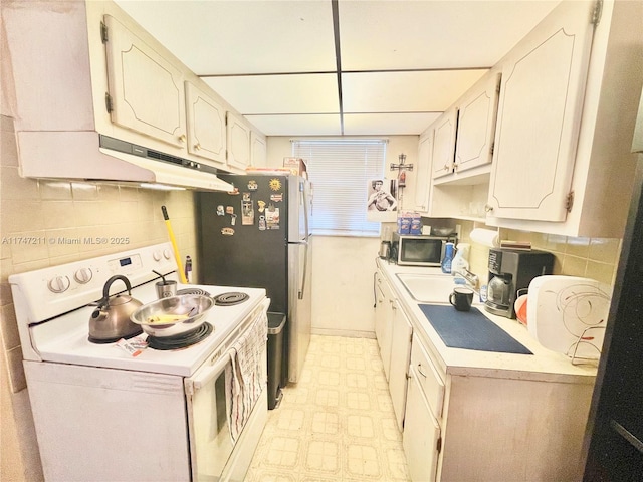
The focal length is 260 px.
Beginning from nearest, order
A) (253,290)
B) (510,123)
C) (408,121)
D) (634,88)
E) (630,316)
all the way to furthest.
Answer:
(630,316)
(634,88)
(510,123)
(253,290)
(408,121)

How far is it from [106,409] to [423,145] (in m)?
2.84

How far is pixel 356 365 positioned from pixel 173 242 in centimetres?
196

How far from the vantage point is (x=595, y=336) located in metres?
0.94

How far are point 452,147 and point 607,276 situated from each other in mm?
1171

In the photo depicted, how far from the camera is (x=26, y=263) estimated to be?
942 millimetres

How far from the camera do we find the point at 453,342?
3.51 feet

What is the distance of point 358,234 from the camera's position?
2.90 m

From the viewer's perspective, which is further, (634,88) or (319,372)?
(319,372)

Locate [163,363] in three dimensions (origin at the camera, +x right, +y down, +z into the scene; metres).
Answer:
(-0.53, 0.41, 0.88)

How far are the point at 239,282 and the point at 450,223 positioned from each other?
6.98 feet

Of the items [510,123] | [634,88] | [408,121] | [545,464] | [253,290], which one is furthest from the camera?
[408,121]

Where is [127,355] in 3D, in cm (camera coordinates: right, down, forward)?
(-68, 40, 91)

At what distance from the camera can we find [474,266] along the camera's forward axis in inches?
81.7

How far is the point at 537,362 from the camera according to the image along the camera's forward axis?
0.97 metres

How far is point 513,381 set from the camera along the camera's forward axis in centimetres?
94

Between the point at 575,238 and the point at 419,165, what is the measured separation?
5.52 feet

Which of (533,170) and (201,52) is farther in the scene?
(201,52)

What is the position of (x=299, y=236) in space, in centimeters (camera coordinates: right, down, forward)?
(-16, -3, 197)

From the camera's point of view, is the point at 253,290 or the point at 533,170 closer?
the point at 533,170

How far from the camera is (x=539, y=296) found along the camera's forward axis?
0.97 meters

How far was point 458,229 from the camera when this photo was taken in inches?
97.0

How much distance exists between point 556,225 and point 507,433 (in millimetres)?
799
